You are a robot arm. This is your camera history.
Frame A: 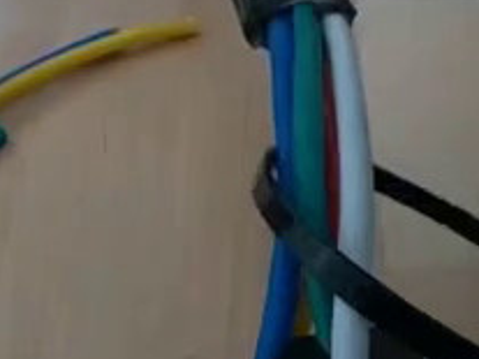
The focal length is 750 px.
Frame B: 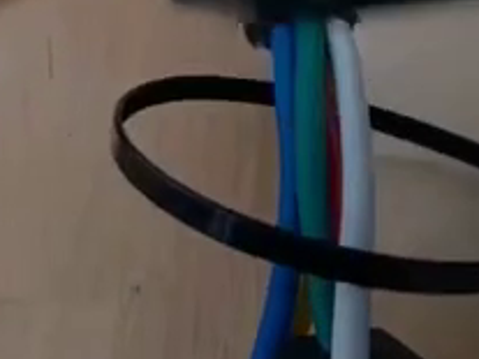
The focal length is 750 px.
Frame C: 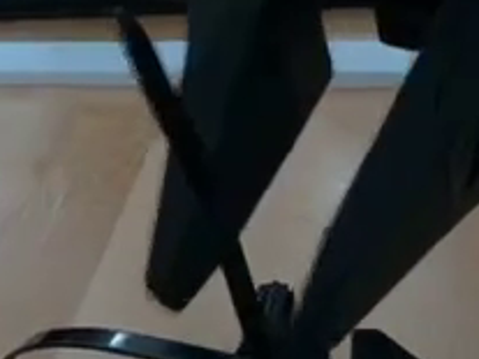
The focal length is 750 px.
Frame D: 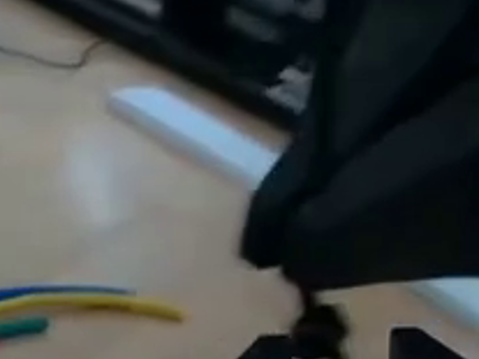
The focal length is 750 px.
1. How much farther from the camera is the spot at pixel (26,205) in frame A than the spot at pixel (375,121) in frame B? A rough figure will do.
3 cm.
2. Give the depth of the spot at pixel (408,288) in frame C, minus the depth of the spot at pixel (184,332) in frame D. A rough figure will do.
-5 cm.
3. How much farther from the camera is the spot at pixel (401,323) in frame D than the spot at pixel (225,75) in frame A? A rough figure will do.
16 cm.
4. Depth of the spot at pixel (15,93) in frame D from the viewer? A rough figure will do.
47 cm.
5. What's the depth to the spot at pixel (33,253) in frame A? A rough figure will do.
17 cm.
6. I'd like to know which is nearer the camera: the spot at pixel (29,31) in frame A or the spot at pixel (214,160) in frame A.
The spot at pixel (214,160) in frame A.
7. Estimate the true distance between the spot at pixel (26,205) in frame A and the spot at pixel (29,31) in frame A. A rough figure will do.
7 cm.
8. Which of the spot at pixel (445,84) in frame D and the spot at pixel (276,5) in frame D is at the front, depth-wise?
The spot at pixel (445,84) in frame D.
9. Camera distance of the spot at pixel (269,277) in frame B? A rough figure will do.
14 cm.
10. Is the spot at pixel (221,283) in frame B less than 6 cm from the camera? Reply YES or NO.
NO.
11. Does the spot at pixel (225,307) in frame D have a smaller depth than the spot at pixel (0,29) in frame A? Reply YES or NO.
NO.
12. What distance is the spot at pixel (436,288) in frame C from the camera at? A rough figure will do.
25 cm.
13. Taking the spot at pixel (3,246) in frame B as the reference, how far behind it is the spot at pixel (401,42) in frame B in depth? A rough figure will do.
2 cm.
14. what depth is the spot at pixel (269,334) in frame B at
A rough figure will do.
13 cm.
